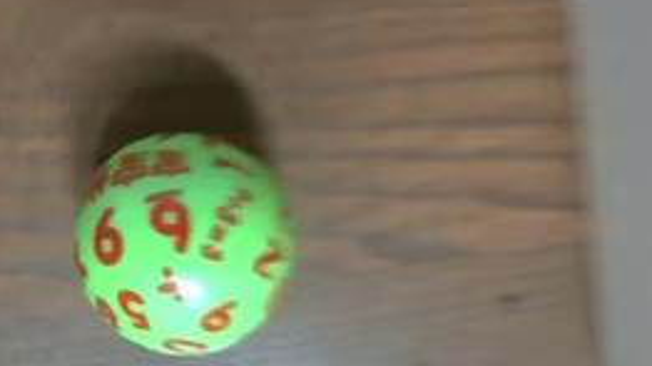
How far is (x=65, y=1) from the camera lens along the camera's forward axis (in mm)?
268

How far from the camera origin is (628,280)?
28.8cm

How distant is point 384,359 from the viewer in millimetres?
296

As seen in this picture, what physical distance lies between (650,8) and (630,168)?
0.168ft

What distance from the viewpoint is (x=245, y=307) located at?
0.739 feet

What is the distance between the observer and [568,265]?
12.07 inches

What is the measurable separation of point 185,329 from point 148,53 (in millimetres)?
103

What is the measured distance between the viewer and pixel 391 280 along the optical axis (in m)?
0.295

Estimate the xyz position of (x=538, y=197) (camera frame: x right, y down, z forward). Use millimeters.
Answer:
(71, 5, 304)

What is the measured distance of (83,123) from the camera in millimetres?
271

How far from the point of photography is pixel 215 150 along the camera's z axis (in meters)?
0.230

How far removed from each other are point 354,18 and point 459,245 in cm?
8.7

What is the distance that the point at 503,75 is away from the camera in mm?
299

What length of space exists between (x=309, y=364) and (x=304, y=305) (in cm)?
2.1

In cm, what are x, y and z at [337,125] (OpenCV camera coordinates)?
(0.2, -2.0, 28.9)

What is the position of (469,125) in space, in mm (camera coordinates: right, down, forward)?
(48, -20, 298)
